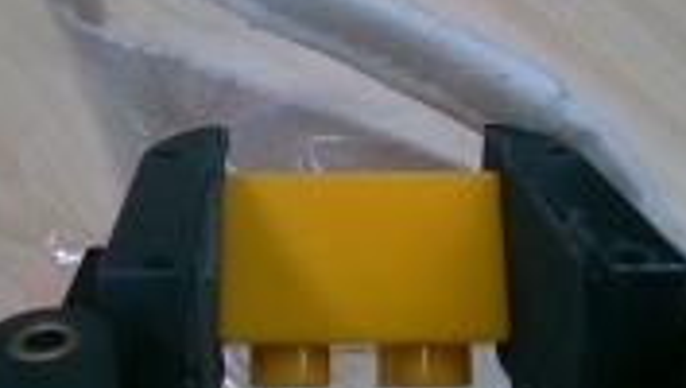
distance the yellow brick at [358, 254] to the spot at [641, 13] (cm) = 29.2
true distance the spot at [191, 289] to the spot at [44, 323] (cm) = 1.3
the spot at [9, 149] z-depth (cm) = 31.1
